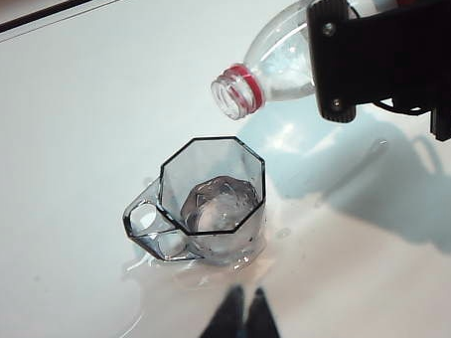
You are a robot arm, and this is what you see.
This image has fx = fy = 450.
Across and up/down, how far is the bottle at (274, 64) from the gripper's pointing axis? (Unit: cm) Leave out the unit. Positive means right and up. (-0.3, -2.1)
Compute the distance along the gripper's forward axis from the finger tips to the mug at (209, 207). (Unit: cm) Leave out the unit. 25.8
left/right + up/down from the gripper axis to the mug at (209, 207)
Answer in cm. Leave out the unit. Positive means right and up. (-6.9, -18.6)
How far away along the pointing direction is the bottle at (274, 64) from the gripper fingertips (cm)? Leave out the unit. 19.3
